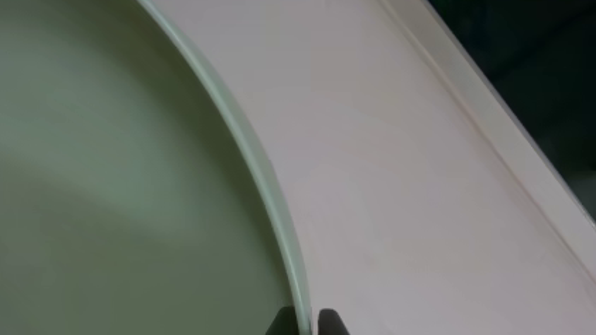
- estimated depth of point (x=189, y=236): 11.0 centimetres
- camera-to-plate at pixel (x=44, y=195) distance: 11.9 centimetres
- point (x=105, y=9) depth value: 10.4 centimetres
